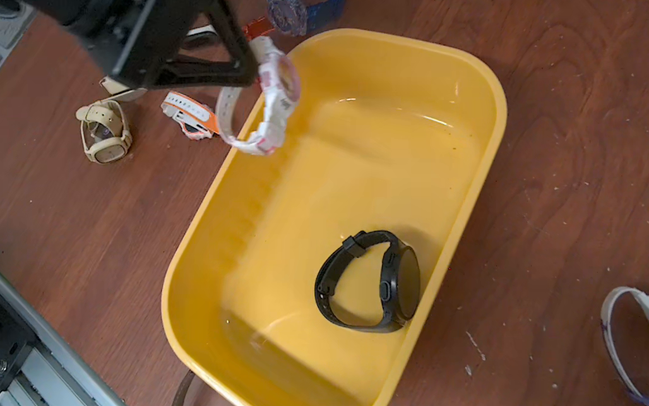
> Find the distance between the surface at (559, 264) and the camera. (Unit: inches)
Approximately 11.2 inches.
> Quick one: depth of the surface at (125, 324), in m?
Maybe 0.354 meters.
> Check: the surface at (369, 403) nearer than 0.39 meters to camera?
yes
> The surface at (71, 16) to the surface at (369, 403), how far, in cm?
They're about 26.2 centimeters apart.
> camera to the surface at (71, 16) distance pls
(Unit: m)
It's 0.168 meters away.
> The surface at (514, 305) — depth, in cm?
Looks like 28.3 centimeters.
